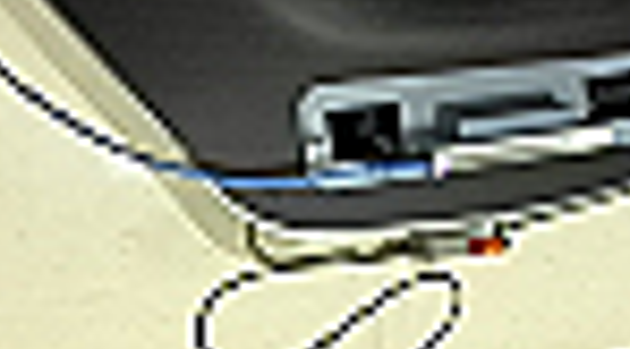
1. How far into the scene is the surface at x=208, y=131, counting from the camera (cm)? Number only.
39.2
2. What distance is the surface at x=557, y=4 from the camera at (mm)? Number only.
424
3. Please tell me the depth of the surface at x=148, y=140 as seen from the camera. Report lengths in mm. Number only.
436
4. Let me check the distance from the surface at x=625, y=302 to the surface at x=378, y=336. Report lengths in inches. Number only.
12.8
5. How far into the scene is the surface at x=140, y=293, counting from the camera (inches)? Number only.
30.4
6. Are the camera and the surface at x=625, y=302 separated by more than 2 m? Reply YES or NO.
NO
